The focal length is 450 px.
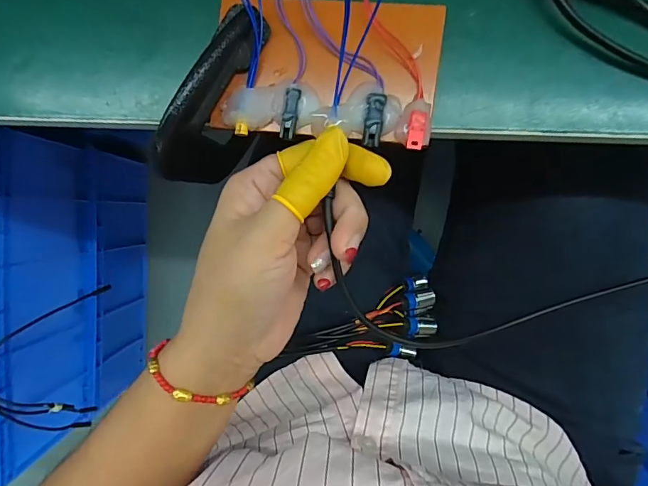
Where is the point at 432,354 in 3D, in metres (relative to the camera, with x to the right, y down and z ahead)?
(0.100, 0.104, 0.418)

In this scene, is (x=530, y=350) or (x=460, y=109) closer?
(x=460, y=109)

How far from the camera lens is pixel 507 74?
0.244 meters

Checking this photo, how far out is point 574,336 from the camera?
0.351 m

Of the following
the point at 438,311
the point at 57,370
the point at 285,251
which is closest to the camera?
the point at 285,251

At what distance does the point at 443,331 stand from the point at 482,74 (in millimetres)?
238

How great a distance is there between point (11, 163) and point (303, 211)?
1.900 feet

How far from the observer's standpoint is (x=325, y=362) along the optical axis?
0.378 metres

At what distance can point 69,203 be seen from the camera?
0.740 metres

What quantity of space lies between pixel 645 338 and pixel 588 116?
232 mm

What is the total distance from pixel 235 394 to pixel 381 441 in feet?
0.380

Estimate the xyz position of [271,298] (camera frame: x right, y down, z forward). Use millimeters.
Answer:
(-26, 27, 215)

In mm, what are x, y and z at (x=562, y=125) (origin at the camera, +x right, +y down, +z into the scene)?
(125, -62, 242)

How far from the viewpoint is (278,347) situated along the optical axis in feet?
0.830

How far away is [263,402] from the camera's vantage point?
1.187 ft

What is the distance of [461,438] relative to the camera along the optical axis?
1.055ft

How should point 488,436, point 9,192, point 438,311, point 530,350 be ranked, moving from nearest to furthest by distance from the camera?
point 488,436
point 530,350
point 438,311
point 9,192

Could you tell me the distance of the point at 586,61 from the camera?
0.237 m

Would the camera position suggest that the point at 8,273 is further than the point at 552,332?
Yes

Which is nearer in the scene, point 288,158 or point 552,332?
point 288,158

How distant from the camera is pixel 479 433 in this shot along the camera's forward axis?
32.6cm

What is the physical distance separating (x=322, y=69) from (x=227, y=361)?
162 mm

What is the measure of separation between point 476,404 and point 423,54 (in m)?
0.256
